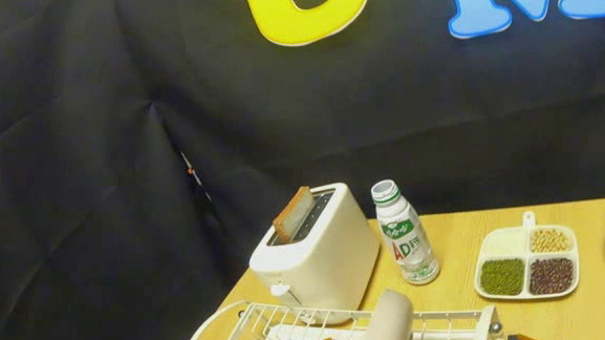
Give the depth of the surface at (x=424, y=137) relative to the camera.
660 millimetres.

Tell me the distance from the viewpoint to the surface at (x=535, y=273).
390 millimetres.

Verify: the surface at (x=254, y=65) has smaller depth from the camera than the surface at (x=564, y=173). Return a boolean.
False

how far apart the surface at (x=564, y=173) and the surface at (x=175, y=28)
1025 millimetres.

